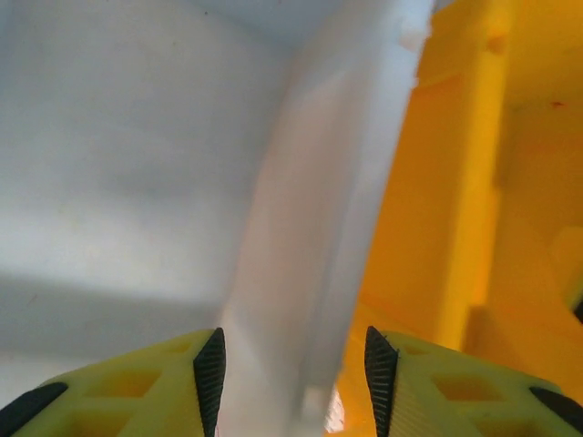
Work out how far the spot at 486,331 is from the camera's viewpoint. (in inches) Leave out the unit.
7.6
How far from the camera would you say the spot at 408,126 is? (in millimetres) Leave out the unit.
116
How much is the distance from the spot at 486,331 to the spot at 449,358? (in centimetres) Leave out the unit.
14.6
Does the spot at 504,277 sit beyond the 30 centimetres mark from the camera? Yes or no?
no
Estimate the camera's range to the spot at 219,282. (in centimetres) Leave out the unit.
14.8
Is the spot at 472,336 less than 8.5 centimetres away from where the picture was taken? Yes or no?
no
